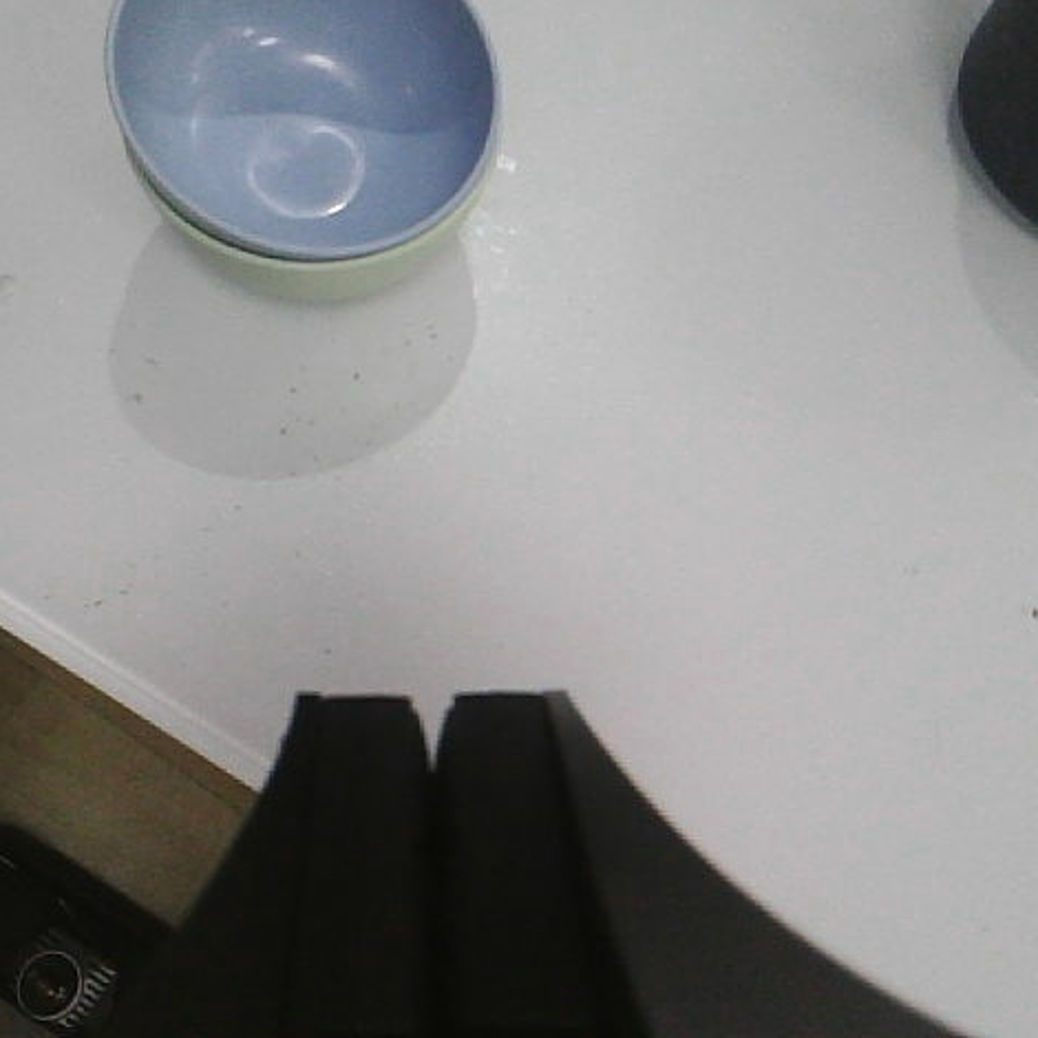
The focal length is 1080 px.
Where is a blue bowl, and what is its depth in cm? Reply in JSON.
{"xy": [310, 120], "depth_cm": 43.0}
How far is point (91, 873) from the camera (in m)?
1.038
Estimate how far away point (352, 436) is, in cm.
40.2
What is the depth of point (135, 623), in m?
0.371
